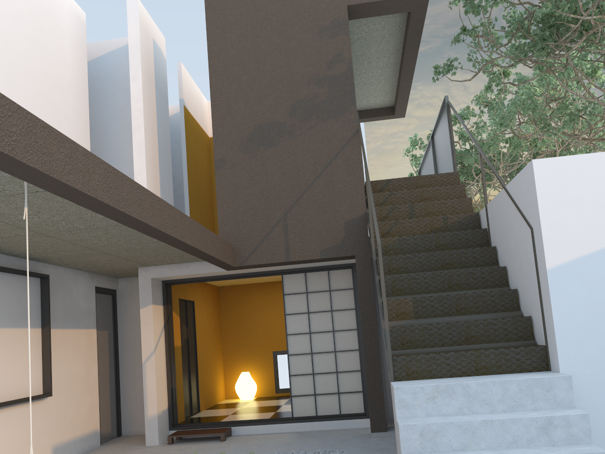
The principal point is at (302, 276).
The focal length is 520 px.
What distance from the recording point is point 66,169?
2652 mm

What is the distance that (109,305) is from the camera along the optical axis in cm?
720

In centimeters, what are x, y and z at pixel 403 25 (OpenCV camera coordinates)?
(137, -341, 708)

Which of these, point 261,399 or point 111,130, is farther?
point 261,399

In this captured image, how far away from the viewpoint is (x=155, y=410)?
250 inches

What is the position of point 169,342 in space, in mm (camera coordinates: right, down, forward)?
(-1747, 872, 6869)

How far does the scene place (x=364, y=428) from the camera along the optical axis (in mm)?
6318

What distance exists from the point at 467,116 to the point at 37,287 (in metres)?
9.64

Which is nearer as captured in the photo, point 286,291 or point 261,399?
point 286,291

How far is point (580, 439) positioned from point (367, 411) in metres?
3.42

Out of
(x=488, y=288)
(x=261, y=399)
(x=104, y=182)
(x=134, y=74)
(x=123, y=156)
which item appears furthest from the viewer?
(x=261, y=399)

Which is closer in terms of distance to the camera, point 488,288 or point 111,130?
point 488,288

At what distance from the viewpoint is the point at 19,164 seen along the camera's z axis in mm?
2320

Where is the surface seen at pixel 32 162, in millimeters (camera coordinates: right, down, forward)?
(-1227, -515, 2367)

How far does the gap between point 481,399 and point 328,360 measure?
3.31 meters

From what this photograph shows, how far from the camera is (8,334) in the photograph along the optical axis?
5.00m

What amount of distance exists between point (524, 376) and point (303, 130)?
3.87 m

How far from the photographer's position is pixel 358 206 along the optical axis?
6.01m

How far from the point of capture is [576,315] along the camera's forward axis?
3601mm

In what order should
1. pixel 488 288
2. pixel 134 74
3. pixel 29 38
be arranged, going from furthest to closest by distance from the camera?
pixel 134 74, pixel 29 38, pixel 488 288

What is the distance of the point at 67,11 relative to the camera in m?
6.70

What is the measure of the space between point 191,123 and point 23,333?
16.1 feet

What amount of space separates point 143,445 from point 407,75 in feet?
21.5
